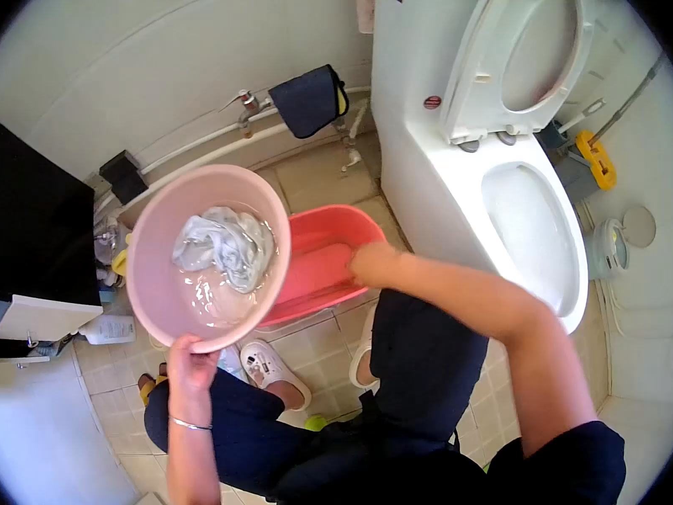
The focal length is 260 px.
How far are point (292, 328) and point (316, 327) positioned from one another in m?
0.07

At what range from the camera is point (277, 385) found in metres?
0.59

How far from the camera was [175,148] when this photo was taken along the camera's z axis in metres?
0.52

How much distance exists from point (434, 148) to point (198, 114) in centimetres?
53.2

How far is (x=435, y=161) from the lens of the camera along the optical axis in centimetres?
43.2

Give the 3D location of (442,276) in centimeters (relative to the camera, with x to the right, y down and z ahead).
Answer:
(13.8, 3.1, 31.6)

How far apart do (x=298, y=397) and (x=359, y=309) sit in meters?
0.31

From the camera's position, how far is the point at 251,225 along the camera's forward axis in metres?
0.47

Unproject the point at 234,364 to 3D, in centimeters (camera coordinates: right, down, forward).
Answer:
(-29.3, 32.2, 65.1)

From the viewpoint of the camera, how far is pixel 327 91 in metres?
0.44

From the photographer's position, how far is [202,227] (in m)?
0.46

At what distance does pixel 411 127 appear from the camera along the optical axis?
444 millimetres

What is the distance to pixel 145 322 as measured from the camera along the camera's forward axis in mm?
325

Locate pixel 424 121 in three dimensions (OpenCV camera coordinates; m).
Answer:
(0.171, -0.252, 0.430)

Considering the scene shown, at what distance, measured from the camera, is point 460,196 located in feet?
1.36
